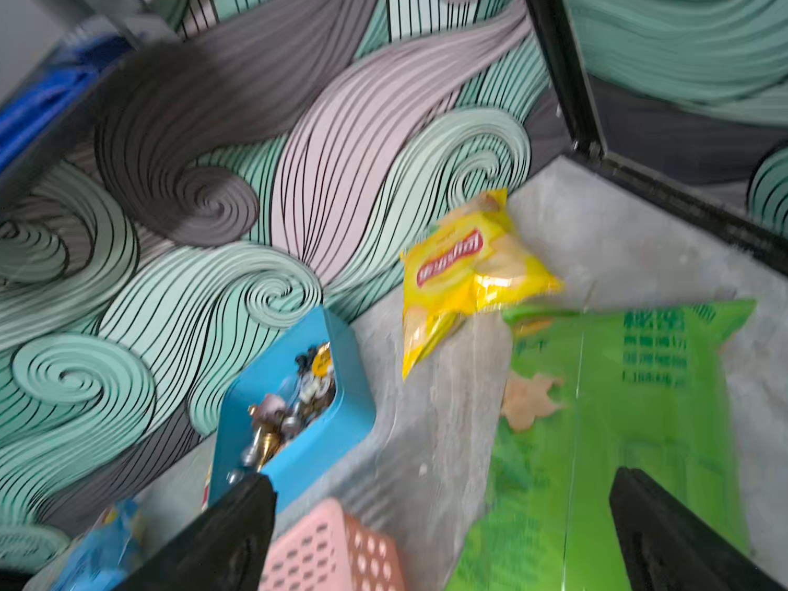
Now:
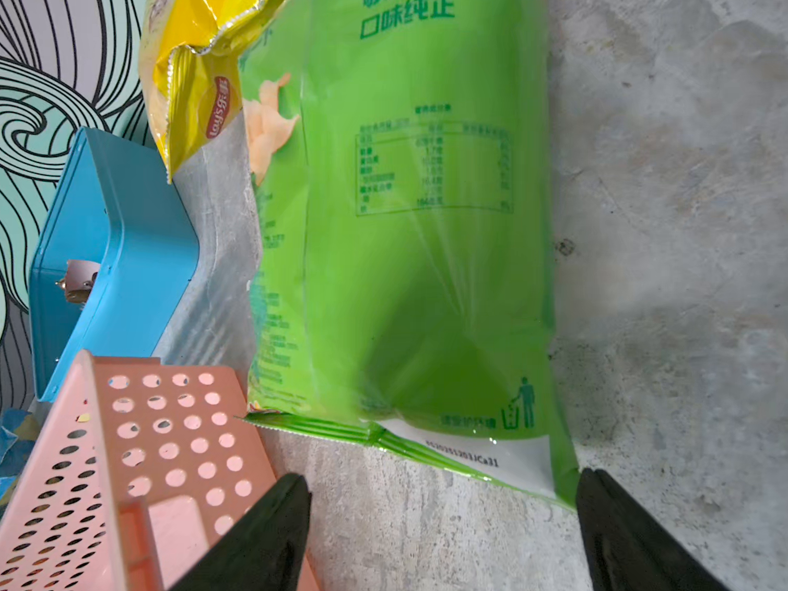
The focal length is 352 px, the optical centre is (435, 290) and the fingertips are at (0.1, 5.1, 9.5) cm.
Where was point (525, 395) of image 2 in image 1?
out of view
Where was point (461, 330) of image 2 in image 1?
out of view
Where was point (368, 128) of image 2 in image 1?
[629, 437]
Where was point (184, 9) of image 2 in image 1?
[462, 290]
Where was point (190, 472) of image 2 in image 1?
out of view
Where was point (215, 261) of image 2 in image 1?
[390, 436]
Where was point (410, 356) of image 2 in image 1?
out of view
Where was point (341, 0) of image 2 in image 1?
[607, 351]
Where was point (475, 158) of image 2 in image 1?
[708, 486]
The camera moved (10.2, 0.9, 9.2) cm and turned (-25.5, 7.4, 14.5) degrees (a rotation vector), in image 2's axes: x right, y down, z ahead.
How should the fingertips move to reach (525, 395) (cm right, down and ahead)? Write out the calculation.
In image 1: out of view, so can't triangulate
Estimated depth ≈ 10.1 cm
Right of the camera ≈ 2.6 cm
Down from the camera ≈ 2.8 cm
Offset = (right, down, depth) - fingertips = (2.6, 2.8, 10.1) - (0.1, 5.1, 9.5) = (2.5, -2.3, 0.6) cm
Would closing now pinch that exact spot? no
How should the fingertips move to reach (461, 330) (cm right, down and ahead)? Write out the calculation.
In image 1: out of view, so can't triangulate
Estimated depth ≈ 10.1 cm
Right of the camera = (x - centre x) * depth / focal length = (461 - 435) * 10.1 / 352 = 0.7 cm
Down from the camera = (y - centre y) * depth / focal length = (330 - 290) * 10.1 / 352 = 1.1 cm
Offset = (right, down, depth) - fingertips = (0.7, 1.1, 10.1) - (0.1, 5.1, 9.5) = (0.6, -4.0, 0.6) cm
Would closing now pinch that exact spot? no
